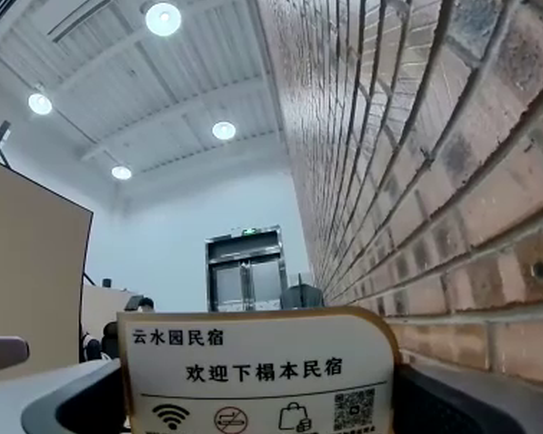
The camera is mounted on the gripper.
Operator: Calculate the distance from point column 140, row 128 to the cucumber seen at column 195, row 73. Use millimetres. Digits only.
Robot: Not found
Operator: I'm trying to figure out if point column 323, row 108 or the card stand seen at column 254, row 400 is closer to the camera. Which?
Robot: card stand seen at column 254, row 400
